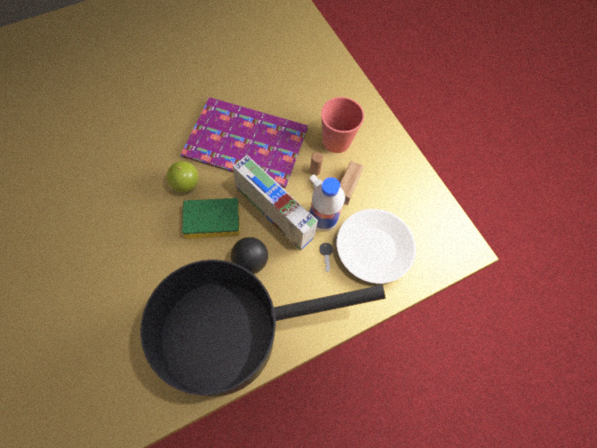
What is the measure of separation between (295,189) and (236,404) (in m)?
0.726

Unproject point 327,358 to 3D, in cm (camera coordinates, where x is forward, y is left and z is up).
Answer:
(134.7, -8.6, -40.3)

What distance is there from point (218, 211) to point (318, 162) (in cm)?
21.1

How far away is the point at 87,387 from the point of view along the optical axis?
0.726 metres

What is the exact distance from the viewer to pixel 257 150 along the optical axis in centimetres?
90.9

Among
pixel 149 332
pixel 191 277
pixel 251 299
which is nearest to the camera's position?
pixel 149 332

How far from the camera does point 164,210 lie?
2.816ft

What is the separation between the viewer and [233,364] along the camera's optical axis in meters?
0.748

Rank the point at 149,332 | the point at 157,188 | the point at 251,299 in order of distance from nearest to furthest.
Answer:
1. the point at 149,332
2. the point at 251,299
3. the point at 157,188

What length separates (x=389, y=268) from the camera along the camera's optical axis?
827 mm

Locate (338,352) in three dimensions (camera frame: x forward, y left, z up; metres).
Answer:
(1.356, -0.121, -0.387)

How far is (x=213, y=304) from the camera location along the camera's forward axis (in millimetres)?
787

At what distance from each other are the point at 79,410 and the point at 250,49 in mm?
805

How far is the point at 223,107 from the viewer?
94.8cm

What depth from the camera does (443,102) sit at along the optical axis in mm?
1752

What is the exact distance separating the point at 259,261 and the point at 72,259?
34.9cm

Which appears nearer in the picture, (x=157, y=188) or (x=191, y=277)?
(x=191, y=277)

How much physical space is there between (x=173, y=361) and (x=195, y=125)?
46.9cm

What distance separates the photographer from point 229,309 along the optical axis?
2.573ft

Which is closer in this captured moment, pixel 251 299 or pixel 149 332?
pixel 149 332

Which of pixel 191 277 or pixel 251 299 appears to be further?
pixel 251 299

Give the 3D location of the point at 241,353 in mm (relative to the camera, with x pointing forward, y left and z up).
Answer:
(756, 97, -218)

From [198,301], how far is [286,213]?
0.220 metres
